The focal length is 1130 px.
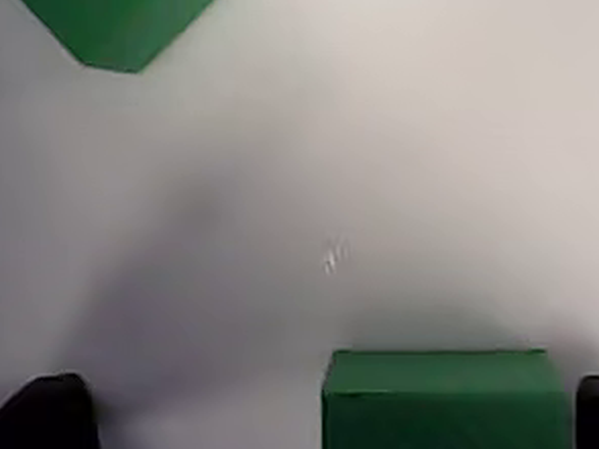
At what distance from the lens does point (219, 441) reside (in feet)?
0.401

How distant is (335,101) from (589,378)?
0.041m

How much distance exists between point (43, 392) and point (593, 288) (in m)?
0.061

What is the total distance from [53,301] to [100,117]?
2.1 cm

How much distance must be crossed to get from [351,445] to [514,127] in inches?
1.60

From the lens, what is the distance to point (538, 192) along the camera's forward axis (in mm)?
121

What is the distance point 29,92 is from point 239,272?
0.103 ft

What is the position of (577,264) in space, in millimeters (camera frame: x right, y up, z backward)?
(30, -4, -121)

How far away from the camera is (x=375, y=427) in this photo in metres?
0.103

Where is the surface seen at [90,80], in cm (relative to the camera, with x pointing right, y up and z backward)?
(-2.4, 1.6, -12.3)

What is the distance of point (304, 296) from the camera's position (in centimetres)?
12.2

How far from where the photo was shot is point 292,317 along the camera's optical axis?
0.400 feet

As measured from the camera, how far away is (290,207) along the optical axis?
12.2 cm

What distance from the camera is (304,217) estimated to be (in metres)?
0.122

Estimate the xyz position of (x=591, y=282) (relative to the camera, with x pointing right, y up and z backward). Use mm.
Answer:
(32, -7, -120)

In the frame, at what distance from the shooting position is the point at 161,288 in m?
0.123

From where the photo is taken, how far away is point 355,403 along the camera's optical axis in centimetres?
10.3
